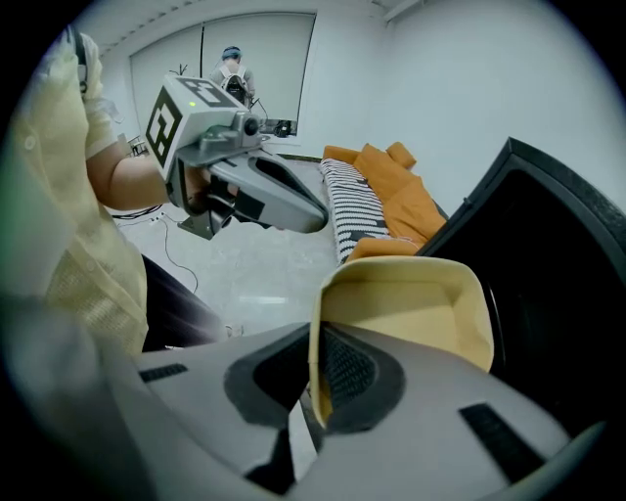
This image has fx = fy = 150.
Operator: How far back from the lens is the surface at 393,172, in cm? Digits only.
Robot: 109.3
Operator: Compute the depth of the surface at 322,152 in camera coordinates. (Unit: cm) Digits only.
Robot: 234.9
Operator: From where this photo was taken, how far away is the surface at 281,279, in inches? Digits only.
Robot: 40.5
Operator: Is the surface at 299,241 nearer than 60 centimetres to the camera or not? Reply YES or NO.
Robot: NO
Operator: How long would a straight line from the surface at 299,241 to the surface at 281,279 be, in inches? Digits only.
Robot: 15.4
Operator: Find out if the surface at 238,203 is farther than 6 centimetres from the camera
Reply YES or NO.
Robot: YES
